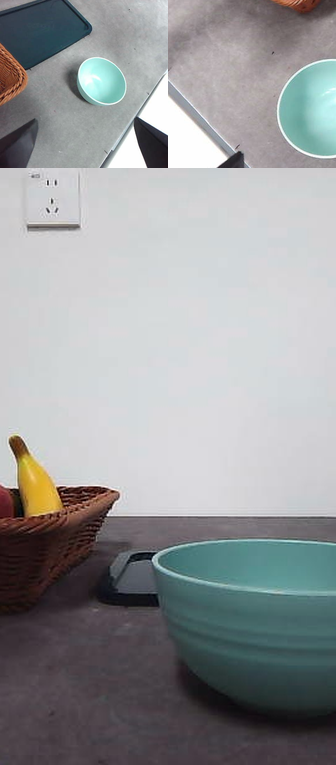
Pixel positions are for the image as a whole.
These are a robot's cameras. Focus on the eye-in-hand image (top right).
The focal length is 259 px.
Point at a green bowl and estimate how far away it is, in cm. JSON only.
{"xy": [329, 108], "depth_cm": 35.3}
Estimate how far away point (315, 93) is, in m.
0.356
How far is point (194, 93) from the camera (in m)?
0.446
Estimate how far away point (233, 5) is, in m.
0.499
